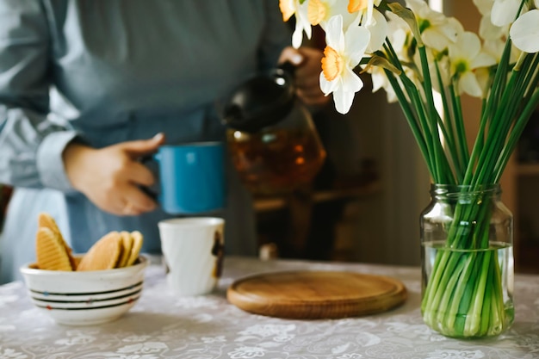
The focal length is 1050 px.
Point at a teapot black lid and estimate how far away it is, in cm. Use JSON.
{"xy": [261, 100], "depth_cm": 140.1}
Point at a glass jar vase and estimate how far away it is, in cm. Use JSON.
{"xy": [467, 262], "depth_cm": 110.3}
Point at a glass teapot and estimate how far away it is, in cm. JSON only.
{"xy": [272, 133], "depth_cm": 141.8}
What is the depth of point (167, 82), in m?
1.589
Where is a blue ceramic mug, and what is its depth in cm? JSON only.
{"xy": [191, 177], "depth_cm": 143.8}
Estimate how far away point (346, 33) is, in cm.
104.9
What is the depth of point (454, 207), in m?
1.117
